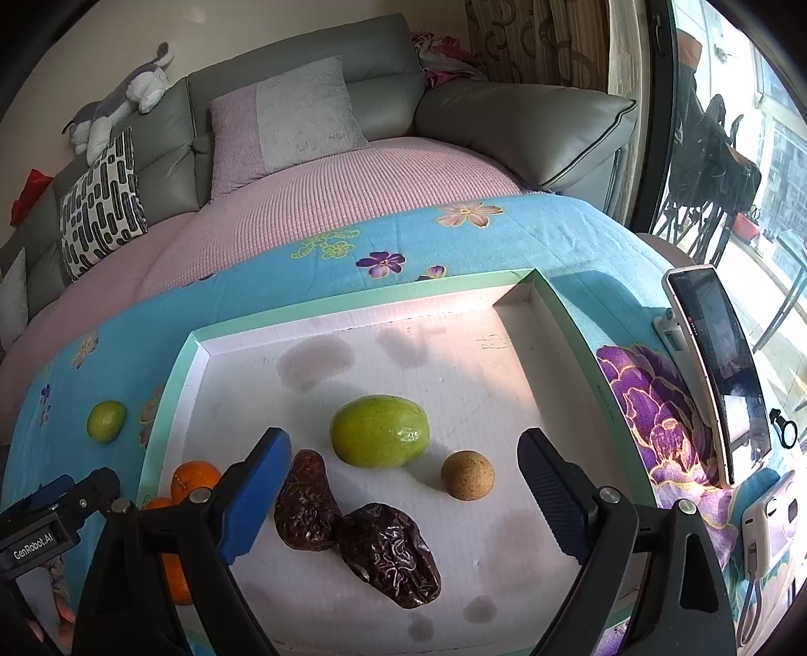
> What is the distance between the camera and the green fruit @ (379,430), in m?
0.142 m
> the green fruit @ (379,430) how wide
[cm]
5.0 cm
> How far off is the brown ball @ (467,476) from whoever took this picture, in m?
0.135 m
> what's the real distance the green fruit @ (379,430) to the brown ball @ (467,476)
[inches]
1.9 in
